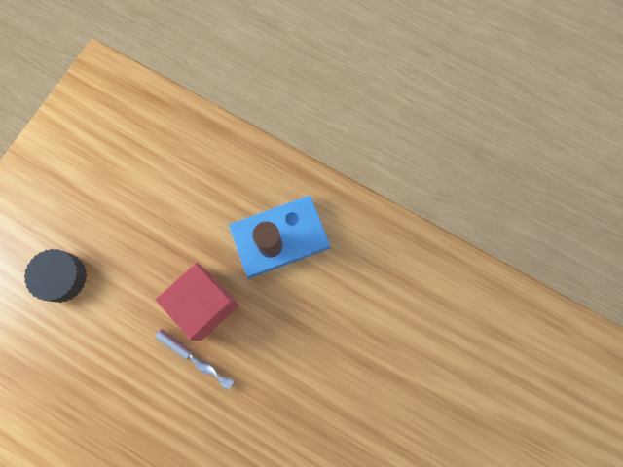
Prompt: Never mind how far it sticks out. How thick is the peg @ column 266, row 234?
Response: 0.9 inches

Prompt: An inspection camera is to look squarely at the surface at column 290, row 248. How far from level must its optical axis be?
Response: 90°

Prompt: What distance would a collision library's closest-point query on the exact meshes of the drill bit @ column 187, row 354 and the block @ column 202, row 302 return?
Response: 0.4 inches

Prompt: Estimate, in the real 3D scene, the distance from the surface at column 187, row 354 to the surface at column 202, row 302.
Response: 2.3 inches

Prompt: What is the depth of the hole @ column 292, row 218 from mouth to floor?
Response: 0.2 inches

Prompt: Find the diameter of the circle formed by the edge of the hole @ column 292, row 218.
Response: 0.5 inches

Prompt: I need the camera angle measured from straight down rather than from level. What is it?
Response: 12°

